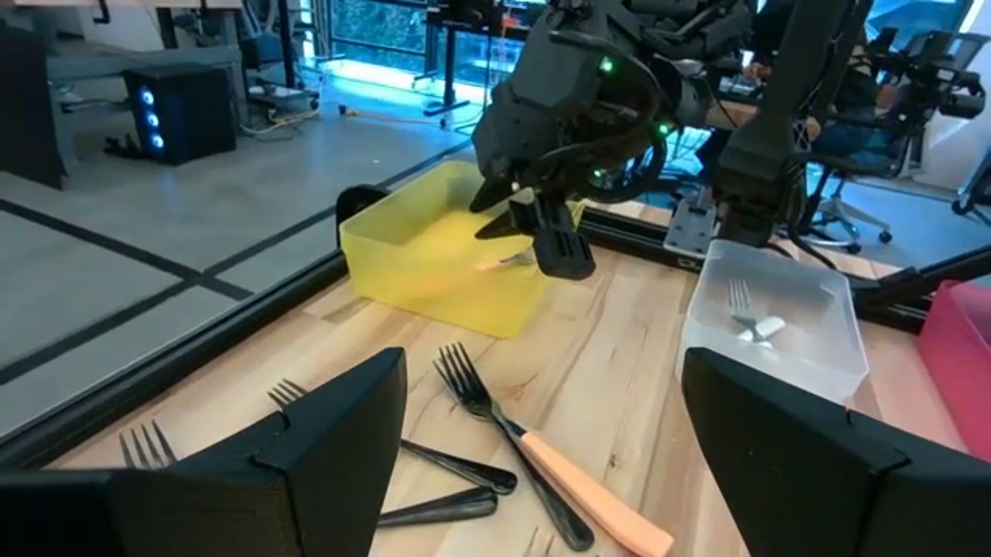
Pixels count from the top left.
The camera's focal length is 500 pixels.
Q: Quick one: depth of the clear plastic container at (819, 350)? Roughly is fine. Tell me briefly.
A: Looks like 17 inches.
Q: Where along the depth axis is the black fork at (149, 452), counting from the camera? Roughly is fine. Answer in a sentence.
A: It's roughly 12 inches from the lens.
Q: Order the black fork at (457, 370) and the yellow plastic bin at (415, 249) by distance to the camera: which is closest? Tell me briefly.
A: The black fork, I think.
